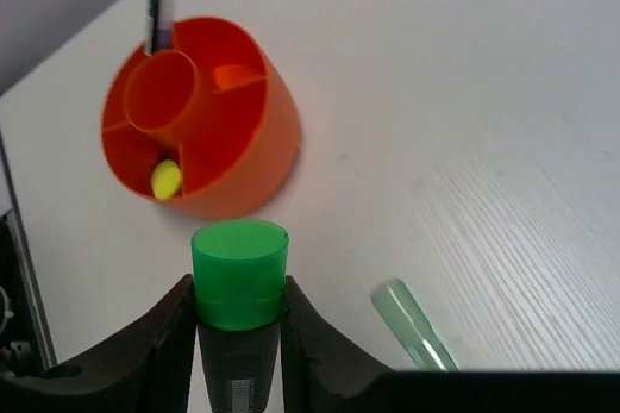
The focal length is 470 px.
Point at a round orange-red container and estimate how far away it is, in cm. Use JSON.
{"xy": [205, 102], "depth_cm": 32.8}
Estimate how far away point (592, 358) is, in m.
0.30
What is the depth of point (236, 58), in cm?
40.7
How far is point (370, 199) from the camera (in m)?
0.38
